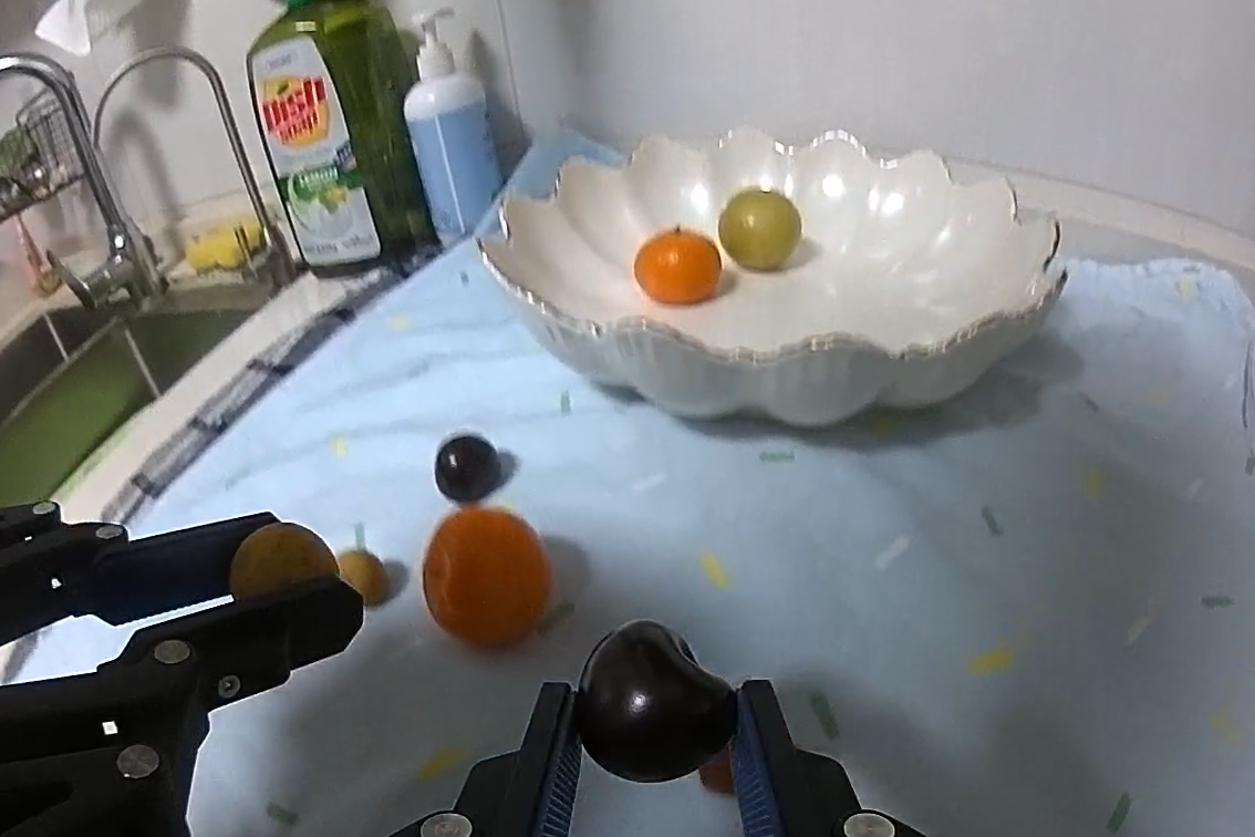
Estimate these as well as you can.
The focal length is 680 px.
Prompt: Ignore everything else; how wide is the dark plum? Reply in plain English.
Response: That'd be about 0.028 meters.

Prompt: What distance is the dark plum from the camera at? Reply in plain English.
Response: Roughly 0.109 meters.

